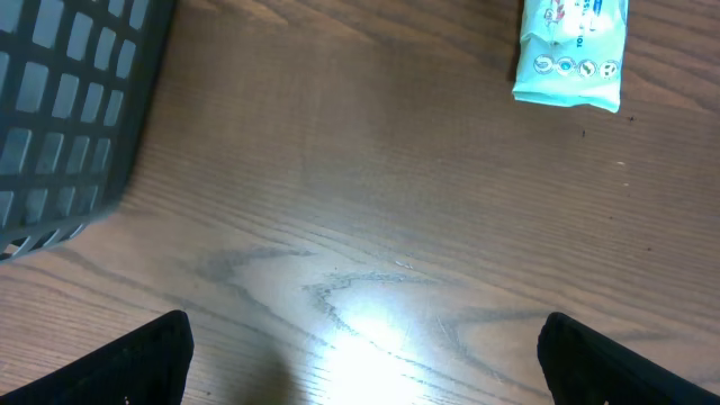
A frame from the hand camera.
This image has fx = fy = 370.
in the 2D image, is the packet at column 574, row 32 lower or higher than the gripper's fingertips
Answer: Higher
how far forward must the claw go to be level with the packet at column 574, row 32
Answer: Around 21.4 cm
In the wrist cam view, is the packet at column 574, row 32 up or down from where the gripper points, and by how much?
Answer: Up by 6.9 cm
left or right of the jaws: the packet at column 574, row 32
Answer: Right
